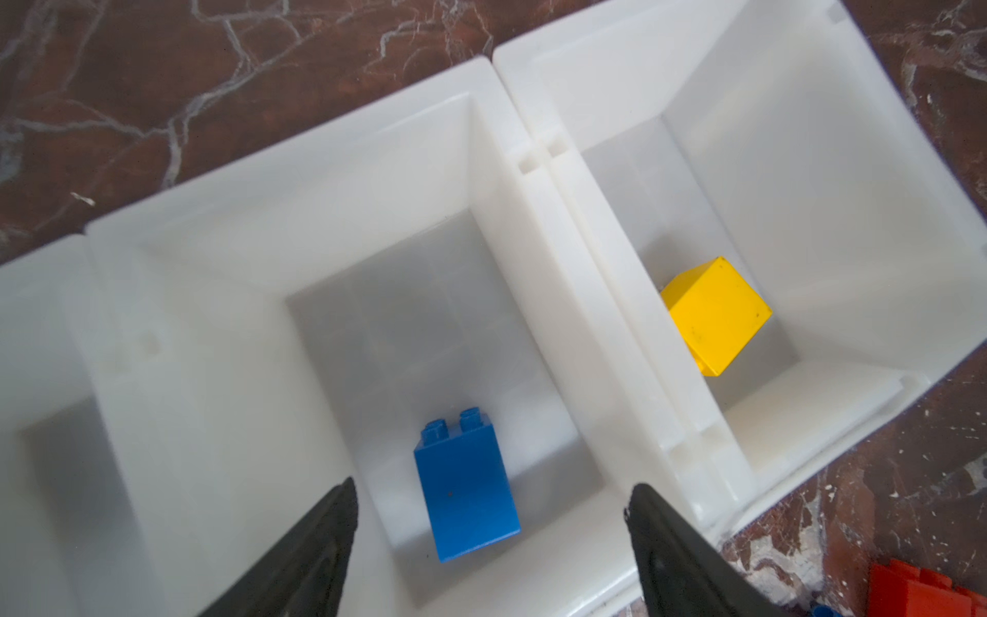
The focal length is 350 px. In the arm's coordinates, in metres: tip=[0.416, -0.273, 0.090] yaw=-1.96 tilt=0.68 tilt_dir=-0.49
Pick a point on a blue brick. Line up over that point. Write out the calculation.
Blue brick: at (463, 495)
Spot straight below the gripper: (483, 470)
Error right in the image: about -0.007 m
Error up in the image: about -0.008 m
Image right, in the arm's axes = (cos(yaw), sin(yaw)) = (cos(-1.96), sin(-1.96)) = (-0.379, -0.925)
Image up, in the arm's axes = (-sin(yaw), cos(yaw)) = (0.925, -0.379)
Move = error right * image right + error up * image up = -0.007 * (-0.379, -0.925) + (-0.008) * (0.925, -0.379) = (-0.005, 0.010) m
Goal = tip + move = (0.416, -0.273) + (-0.005, 0.010) = (0.411, -0.263) m
Length of the move = sqrt((-0.005)^2 + 0.010^2) = 0.011 m
Already lined up (within 0.02 m)? 0.011 < 0.02, so yes
